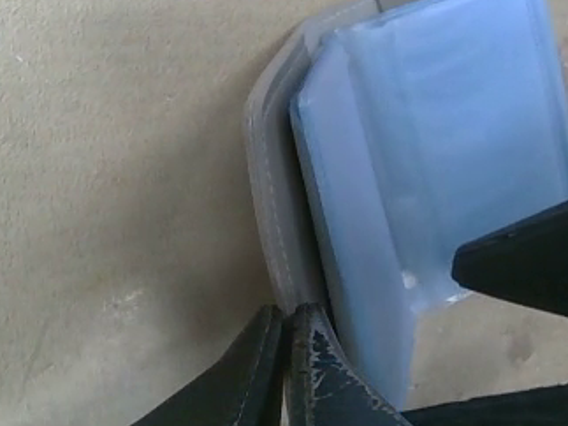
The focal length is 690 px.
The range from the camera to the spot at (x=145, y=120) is 7 in.
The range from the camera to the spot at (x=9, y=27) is 6 in.
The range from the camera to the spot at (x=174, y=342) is 7 in.
